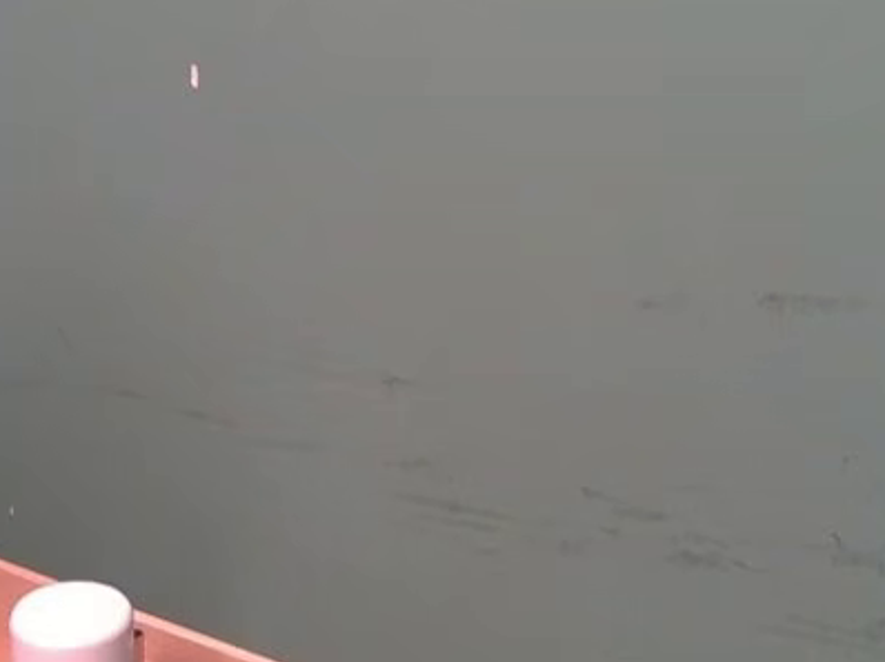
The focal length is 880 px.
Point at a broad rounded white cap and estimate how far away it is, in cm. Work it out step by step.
Pixel: (74, 654)
Edge pixels: (12, 649), (132, 645)
Apparent span = sqrt((132 - 12)**2 + (649 - 645)**2) = 120 px
True span ~ 3.4 cm
Depth = focal length * true span / apparent span = 880 * 3.4 / 120 = 24.9 cm
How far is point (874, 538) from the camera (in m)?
0.363
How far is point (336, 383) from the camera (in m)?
0.461
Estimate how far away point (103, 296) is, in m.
0.518
